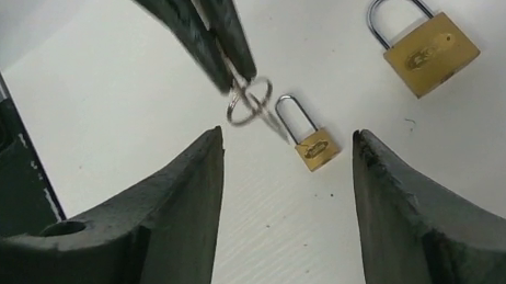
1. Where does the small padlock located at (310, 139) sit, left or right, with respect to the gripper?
right
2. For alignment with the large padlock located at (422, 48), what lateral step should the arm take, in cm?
11.6 right
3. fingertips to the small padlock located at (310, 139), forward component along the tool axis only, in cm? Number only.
14.4
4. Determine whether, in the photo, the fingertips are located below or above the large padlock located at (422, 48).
below
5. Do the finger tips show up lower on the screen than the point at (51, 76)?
yes
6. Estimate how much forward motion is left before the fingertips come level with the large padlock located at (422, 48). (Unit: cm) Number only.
20.6
